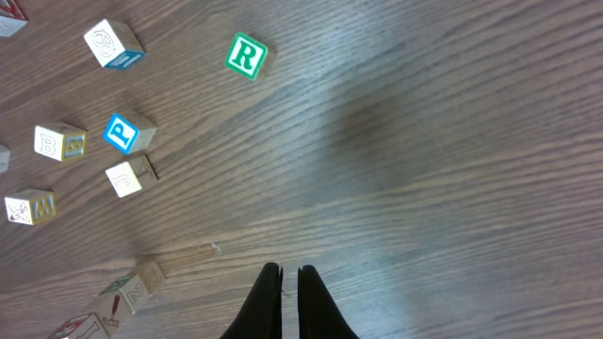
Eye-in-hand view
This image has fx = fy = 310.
the spot at x=400, y=300 depth value - 318 mm
Euclidean distance the spot at x=378, y=248 to the spot at x=203, y=271 - 196 mm
straight-line distance the spot at x=400, y=300 to the spot at x=599, y=240 - 184 mm
